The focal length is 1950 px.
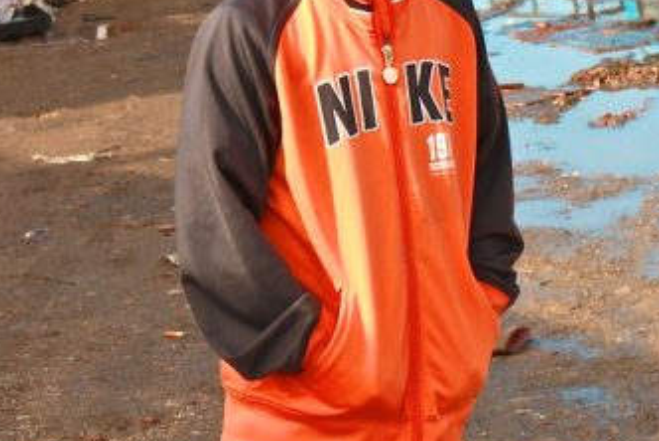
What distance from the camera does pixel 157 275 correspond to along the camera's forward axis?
665cm

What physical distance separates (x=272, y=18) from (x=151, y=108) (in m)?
6.50

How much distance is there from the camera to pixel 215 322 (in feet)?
9.40

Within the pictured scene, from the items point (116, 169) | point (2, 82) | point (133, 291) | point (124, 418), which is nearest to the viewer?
point (124, 418)

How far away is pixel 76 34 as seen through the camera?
1131 centimetres

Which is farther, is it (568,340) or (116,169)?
(116,169)

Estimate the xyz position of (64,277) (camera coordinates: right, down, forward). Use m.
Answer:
(-0.90, 0.19, 6.69)

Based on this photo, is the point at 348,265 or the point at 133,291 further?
the point at 133,291

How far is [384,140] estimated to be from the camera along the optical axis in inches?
113

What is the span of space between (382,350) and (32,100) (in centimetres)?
700

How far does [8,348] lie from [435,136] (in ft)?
10.6

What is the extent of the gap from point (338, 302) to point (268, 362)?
137 mm

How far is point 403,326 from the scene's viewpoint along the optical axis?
2868 millimetres

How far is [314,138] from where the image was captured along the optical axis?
2.84 meters

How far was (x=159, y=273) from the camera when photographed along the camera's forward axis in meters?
6.67

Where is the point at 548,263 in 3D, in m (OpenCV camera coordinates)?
(0.75, 0.15, 6.64)

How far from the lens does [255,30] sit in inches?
111

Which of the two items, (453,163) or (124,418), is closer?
(453,163)

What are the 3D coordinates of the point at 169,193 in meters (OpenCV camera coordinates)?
(-0.63, -0.11, 7.79)

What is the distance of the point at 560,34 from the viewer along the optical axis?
10.4m

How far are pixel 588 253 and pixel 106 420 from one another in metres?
2.08

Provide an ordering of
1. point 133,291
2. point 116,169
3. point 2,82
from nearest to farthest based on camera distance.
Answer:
point 133,291 → point 116,169 → point 2,82

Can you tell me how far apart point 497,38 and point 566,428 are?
548 cm
